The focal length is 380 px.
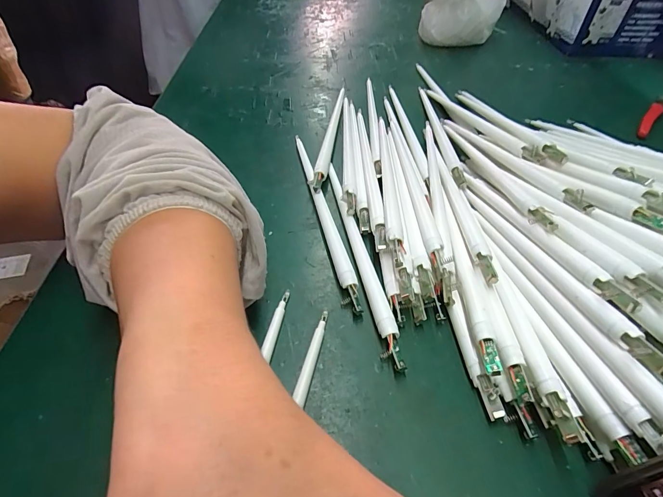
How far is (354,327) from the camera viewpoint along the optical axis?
0.229 m

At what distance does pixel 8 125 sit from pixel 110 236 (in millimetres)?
92

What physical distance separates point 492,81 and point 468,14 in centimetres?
10.3

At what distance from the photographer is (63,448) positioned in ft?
0.588

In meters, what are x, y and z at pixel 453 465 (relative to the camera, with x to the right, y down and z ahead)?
(0.059, 0.105, 0.181)

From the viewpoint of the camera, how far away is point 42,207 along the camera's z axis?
0.205 m

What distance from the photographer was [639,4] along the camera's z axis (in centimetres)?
50.3

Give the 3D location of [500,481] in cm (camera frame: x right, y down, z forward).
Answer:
(7.9, 10.9, 17.6)

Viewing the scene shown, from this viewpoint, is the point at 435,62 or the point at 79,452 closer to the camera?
the point at 79,452

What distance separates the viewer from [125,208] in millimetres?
164

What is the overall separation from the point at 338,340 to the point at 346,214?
101mm

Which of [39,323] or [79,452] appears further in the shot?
[39,323]

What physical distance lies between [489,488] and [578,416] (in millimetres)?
58

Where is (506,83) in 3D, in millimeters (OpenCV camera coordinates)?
(233, -219, 500)

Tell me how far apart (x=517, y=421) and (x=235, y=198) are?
179 millimetres

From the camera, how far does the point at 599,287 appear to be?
19.5 centimetres

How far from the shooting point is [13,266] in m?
1.049

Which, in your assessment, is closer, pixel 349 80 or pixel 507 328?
pixel 507 328

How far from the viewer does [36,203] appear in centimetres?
20.4

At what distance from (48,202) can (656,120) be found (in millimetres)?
564

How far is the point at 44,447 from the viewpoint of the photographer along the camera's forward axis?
0.179 m

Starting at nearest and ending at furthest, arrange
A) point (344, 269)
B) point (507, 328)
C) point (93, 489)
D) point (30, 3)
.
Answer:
point (93, 489) → point (507, 328) → point (344, 269) → point (30, 3)

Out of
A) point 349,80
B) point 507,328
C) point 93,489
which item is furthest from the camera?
point 349,80
